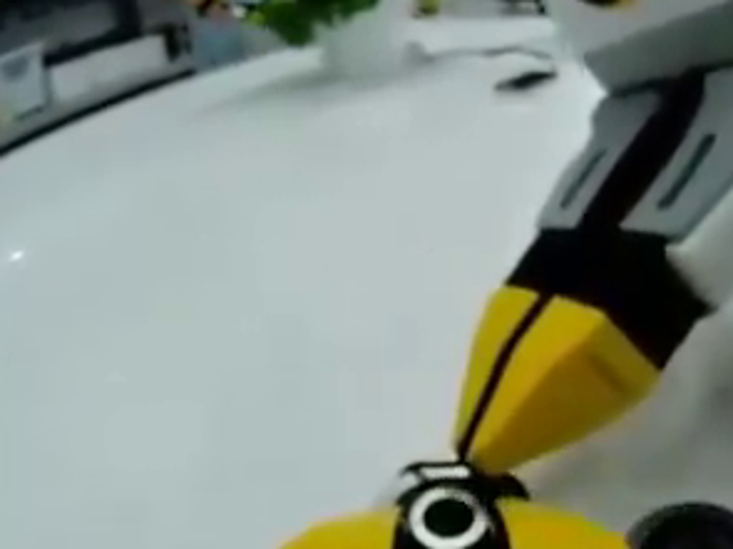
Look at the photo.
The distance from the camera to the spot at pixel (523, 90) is 59.1 cm.
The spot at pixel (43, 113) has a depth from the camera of 184.4 cm.
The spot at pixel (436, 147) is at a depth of 43.4 cm.
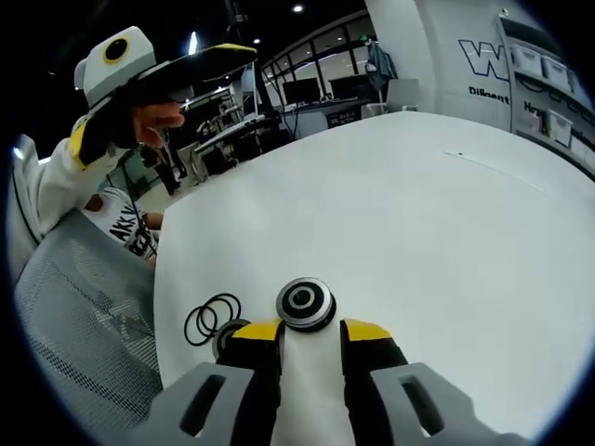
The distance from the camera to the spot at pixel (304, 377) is 10.4 cm.
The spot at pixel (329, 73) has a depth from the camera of 295.4 cm.
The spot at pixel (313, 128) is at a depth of 205.6 cm.
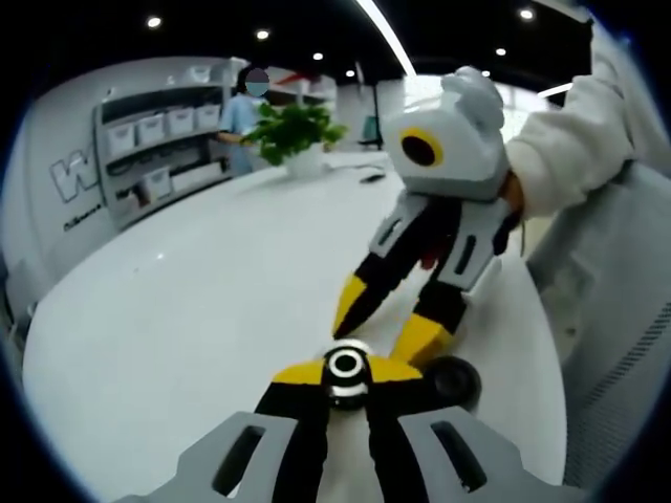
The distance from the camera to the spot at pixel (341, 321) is 15.4 cm.
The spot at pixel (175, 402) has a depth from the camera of 10.4 cm.
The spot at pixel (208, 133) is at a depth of 185.1 cm.
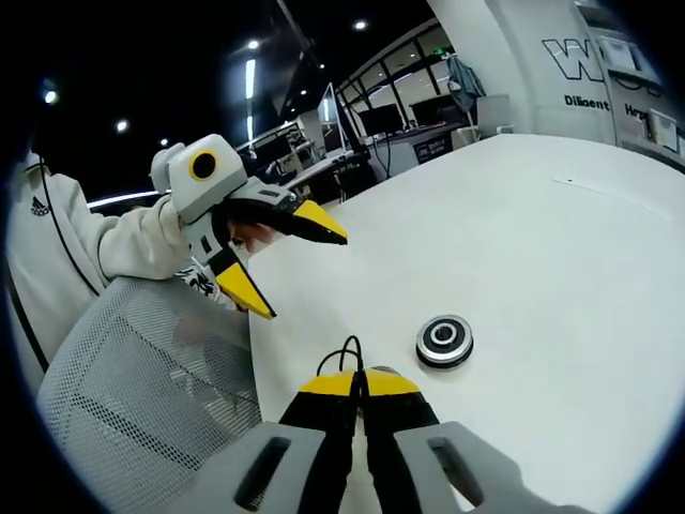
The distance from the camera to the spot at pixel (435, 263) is 24.8 cm.
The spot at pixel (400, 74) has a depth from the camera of 281.4 cm.
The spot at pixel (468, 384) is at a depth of 12.4 cm.
